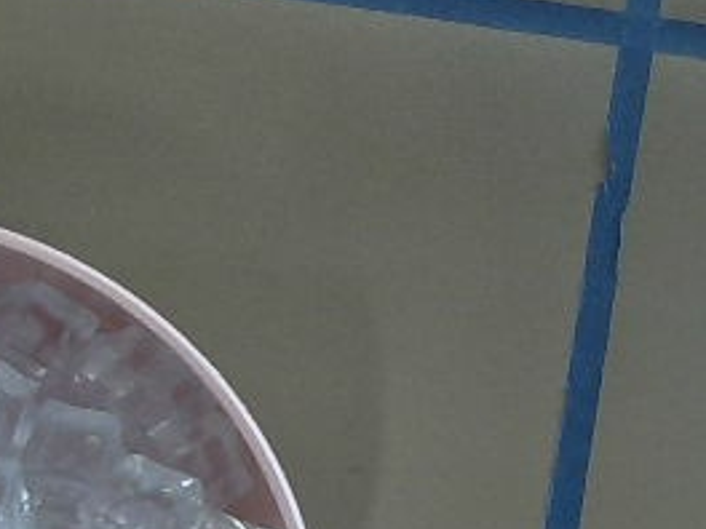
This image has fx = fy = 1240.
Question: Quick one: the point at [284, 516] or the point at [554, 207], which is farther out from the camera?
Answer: The point at [554, 207]

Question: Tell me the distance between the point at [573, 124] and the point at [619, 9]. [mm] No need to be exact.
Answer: ~36mm

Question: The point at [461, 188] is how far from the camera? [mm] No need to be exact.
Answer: ~364mm

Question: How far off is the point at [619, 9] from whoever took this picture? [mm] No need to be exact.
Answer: ~362mm

